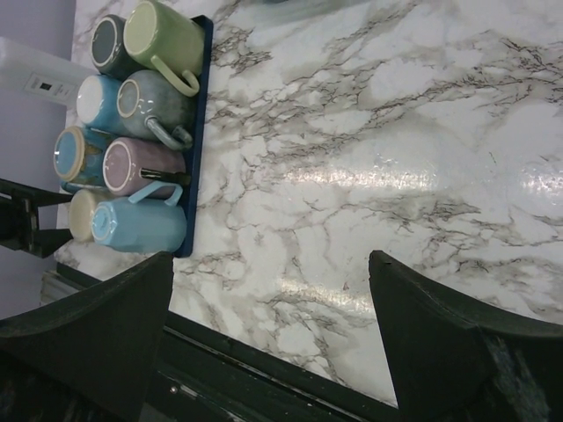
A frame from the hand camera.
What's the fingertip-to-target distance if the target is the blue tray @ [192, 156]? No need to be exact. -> 40 centimeters
